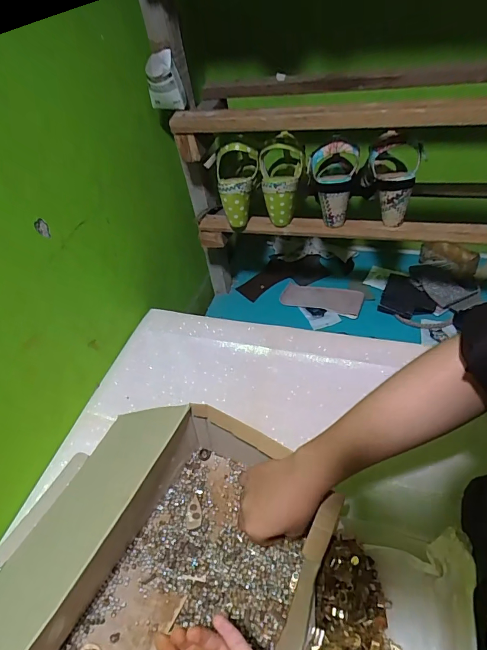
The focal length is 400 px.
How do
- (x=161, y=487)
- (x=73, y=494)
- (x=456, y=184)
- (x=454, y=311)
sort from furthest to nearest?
1. (x=454, y=311)
2. (x=456, y=184)
3. (x=73, y=494)
4. (x=161, y=487)

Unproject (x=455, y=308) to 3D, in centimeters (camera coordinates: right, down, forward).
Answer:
(45.1, -3.4, 83.9)

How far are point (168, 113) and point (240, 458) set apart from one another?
560 mm

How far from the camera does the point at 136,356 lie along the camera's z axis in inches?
27.49

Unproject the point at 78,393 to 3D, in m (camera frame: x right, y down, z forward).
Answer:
(-0.262, 0.110, 0.629)

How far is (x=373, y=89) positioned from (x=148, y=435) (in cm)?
66.0

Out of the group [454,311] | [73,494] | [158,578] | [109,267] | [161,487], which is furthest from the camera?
[454,311]

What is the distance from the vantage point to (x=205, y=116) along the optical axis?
0.630 metres

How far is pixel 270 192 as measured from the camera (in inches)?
26.62

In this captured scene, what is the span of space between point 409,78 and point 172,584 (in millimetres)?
775

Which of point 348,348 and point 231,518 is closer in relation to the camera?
point 231,518

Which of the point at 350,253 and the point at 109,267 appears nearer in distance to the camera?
the point at 109,267

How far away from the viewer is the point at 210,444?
0.560 metres

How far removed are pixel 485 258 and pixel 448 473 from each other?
0.652 meters

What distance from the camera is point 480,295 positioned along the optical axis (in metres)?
0.856

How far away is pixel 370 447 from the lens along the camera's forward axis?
1.213 ft

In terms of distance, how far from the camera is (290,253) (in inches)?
42.60

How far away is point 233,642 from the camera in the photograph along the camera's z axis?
0.337 meters

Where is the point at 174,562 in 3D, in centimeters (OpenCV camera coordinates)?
(-8.0, 27.5, 45.2)

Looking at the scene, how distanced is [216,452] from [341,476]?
0.735 ft

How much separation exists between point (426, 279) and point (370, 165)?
0.347m

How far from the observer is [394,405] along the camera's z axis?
362 mm

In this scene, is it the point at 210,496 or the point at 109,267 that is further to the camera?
the point at 109,267
